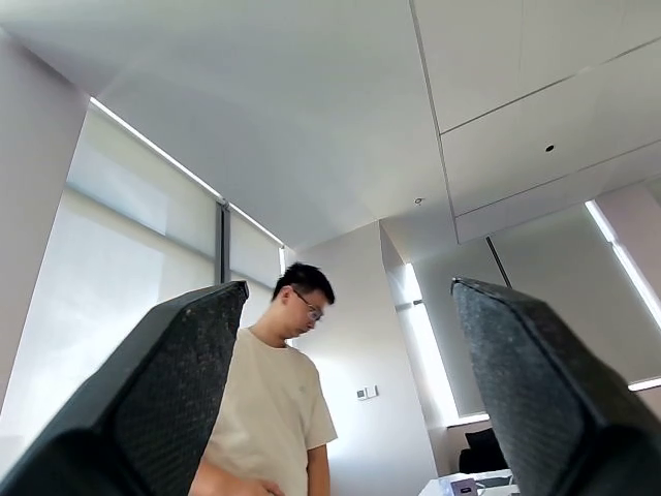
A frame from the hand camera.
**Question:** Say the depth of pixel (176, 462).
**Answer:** The camera is separated from pixel (176, 462) by 2.6 inches.

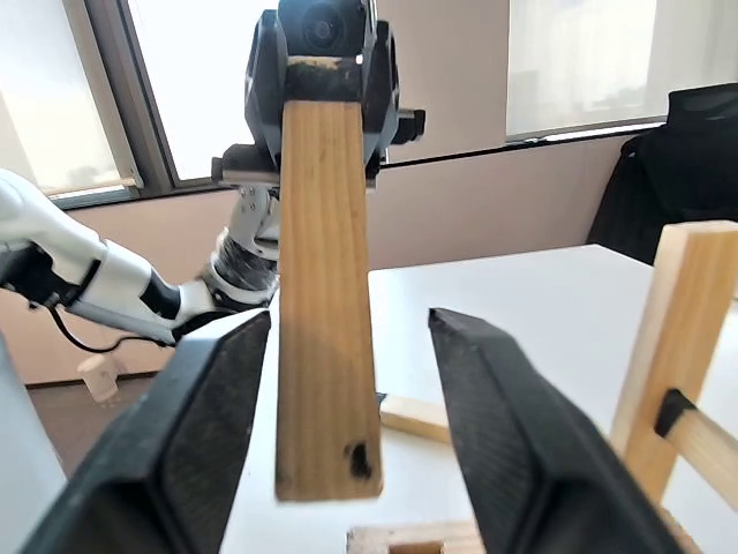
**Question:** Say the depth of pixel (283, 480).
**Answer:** The camera is separated from pixel (283, 480) by 3.8 inches.

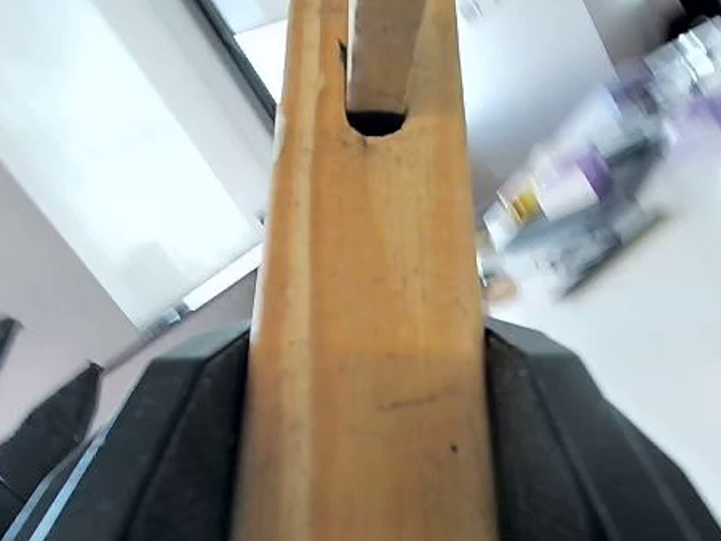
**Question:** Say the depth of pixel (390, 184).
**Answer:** The camera is separated from pixel (390, 184) by 3.7 inches.

